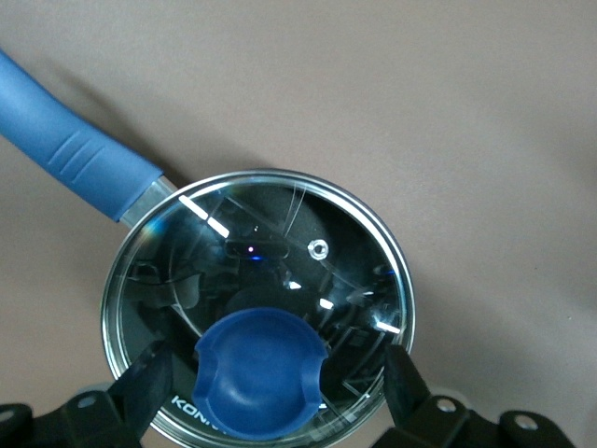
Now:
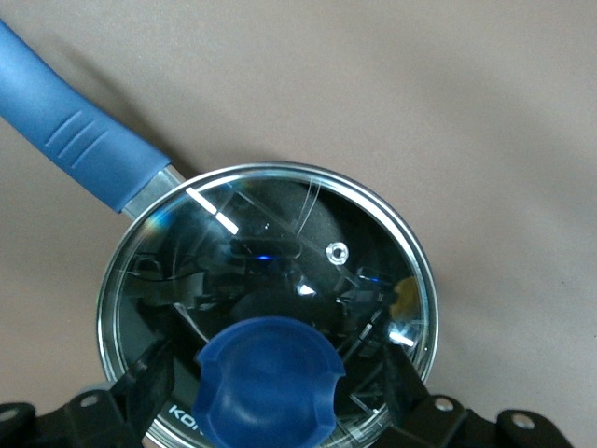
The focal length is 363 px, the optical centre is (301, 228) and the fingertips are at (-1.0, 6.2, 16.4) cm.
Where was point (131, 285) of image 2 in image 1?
[131, 289]
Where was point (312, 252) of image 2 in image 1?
[299, 251]
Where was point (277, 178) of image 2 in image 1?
[261, 184]
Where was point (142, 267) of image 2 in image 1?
[140, 272]
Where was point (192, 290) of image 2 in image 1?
[189, 291]
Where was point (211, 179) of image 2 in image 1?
[201, 187]
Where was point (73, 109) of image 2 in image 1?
[72, 130]
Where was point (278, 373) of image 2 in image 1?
[268, 359]
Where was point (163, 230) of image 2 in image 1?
[159, 236]
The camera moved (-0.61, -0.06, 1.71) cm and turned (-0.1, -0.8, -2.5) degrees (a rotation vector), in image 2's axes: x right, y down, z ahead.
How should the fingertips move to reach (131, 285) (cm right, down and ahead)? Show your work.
Match in image 1: (131, 289)
Lens distortion: small
With the camera's turn undone = (131, 289) rotated by (0.1, 0.8, 2.5) degrees = (135, 281)
Parallax in x = 135 − 131 = 4 px, too small to triangulate
Estimated depth ≈ 17.9 cm
Right of the camera = (x − centre x) × depth ÷ focal length = (131 − 301) × 17.9 ÷ 363 = -8.4 cm
Down from the camera = (y − centre y) × depth ÷ focal length = (285 − 228) × 17.9 ÷ 363 = 2.8 cm
From the fingertips = (right, down, depth) − fingertips = (-8.4, 2.8, 17.9) − (-1.0, 6.2, 16.4) = (-7.4, -3.4, 1.5) cm
Between the fingers? no
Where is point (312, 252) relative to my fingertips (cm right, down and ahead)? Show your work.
Match in image 1: (299, 251)
Lens distortion: small
With the camera's turn undone = (299, 251) rotated by (0.1, 0.8, 2.5) degrees = (303, 250)
Parallax in x = 303 − 312 = -9 px, too small to triangulate
Estimated depth ≈ 19.4 cm
Right of the camera = (x − centre x) × depth ÷ focal length = (312 − 301) × 19.4 ÷ 363 = 0.6 cm
Down from the camera = (y − centre y) × depth ÷ focal length = (252 − 228) × 19.4 ÷ 363 = 1.3 cm
From the fingertips = (right, down, depth) − fingertips = (0.6, 1.3, 19.4) − (-1.0, 6.2, 16.4) = (1.6, -4.9, 3.0) cm
Between the fingers? no
